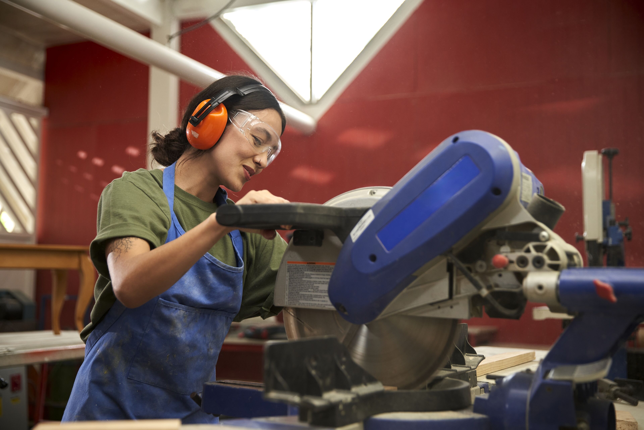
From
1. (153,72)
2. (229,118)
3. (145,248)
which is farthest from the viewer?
(153,72)

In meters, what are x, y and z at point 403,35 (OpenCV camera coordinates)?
(0.72, -1.57, 4.62)

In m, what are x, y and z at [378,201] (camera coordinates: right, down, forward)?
(0.10, -0.02, 0.92)

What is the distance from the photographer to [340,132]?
459cm

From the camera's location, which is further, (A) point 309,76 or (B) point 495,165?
(A) point 309,76

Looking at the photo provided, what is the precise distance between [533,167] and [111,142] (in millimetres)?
4404

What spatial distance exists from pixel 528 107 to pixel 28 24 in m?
5.34

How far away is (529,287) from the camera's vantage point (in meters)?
0.80

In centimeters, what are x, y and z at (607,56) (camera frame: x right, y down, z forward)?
(219, -122, 405)

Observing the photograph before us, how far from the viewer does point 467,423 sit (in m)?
0.82

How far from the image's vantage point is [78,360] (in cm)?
428

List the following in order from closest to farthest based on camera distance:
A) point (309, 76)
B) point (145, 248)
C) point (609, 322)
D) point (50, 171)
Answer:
point (609, 322) → point (145, 248) → point (309, 76) → point (50, 171)

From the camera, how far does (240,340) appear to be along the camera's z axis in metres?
3.92

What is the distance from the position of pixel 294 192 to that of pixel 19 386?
2.29 m

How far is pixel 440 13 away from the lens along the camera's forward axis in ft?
14.9

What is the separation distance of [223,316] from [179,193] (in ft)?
1.11

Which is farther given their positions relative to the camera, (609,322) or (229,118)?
(229,118)

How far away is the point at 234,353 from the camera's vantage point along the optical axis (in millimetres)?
4375

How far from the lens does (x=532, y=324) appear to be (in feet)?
13.6

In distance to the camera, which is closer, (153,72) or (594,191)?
(594,191)

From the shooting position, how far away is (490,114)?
4.36m

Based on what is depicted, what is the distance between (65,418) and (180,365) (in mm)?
285

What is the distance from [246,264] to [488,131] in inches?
137
